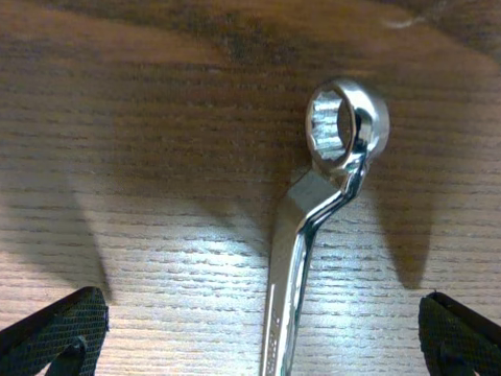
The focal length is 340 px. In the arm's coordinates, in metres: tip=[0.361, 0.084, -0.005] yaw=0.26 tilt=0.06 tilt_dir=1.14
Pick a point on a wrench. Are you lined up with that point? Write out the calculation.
Wrench: at (295, 251)
Spot straight below the gripper: (260, 291)
Offset right in the picture ≈ 0.009 m
Offset up in the picture ≈ 0.018 m
Picture right, in the arm's axes = (cos(yaw), sin(yaw)) = (cos(0.26), sin(0.26)) = (0.966, 0.257)
Picture up, in the arm's axes = (-sin(yaw), cos(yaw)) = (-0.257, 0.966)
Move = offset right × picture right + offset up × picture up = 0.009 × (0.966, 0.257) + 0.018 × (-0.257, 0.966) = (0.004, 0.020) m
New position = tip + move = (0.361, 0.084) + (0.004, 0.020) = (0.365, 0.104) m
Length of the move = √(0.004² + 0.020²) = 0.02040 m
Lined up (within 0.02 m)? 0.02040 ≥ 0.02, so no
